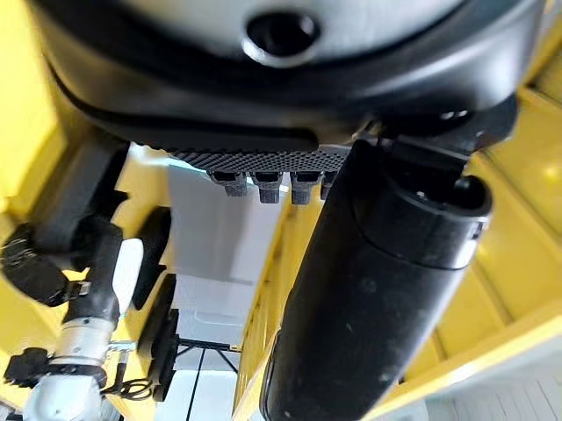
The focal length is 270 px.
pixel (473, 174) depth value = 287 mm
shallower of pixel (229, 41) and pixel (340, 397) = pixel (229, 41)
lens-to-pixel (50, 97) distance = 308 mm
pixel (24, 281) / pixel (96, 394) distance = 147 mm
